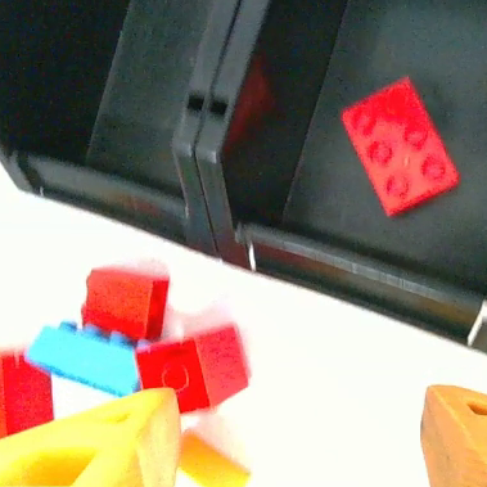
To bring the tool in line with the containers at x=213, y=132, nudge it left.
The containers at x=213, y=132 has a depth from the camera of 16.9 cm.
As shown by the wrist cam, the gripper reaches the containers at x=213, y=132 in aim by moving up.
